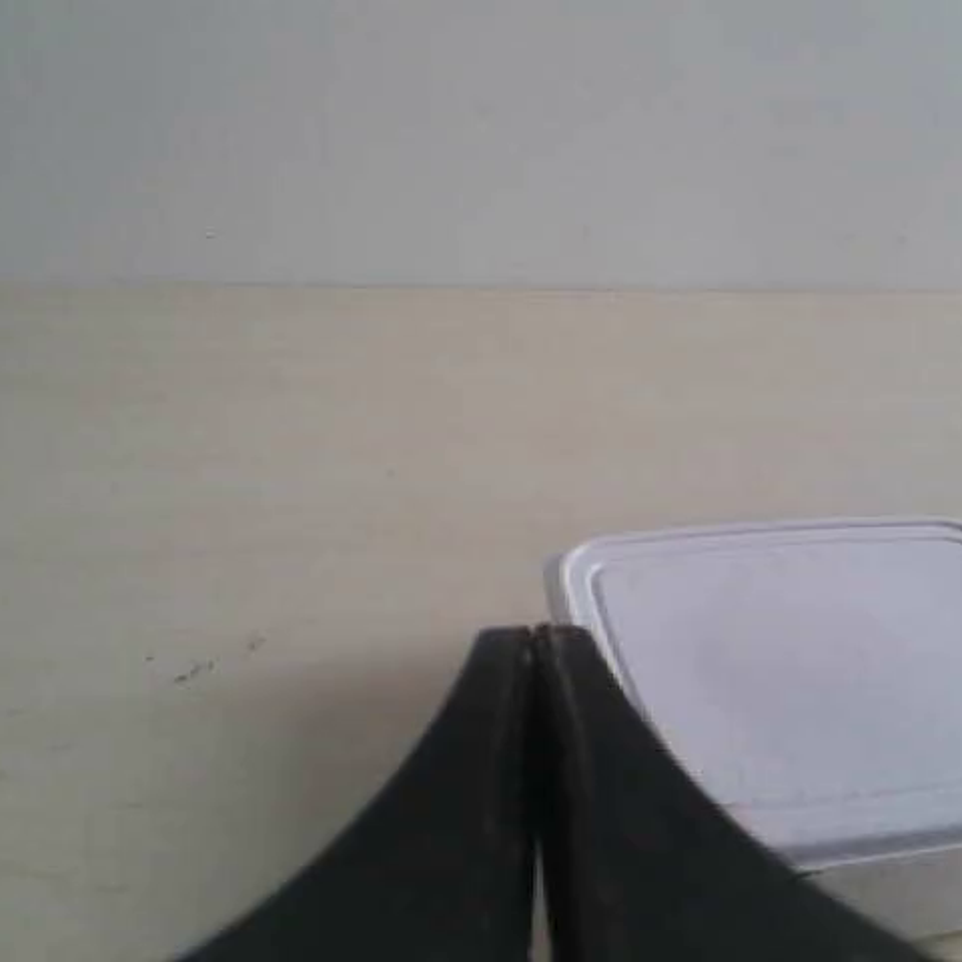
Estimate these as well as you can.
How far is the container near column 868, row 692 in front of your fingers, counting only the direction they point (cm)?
Approximately 15.3 cm.
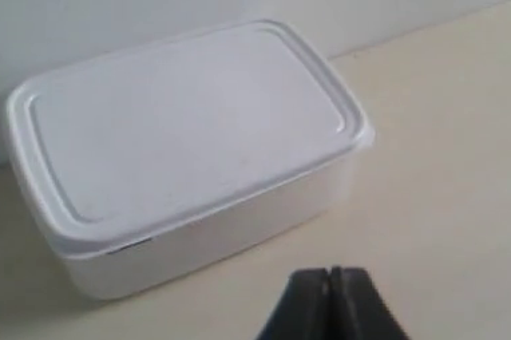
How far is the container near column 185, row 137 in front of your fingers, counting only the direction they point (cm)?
Approximately 24.1 cm.
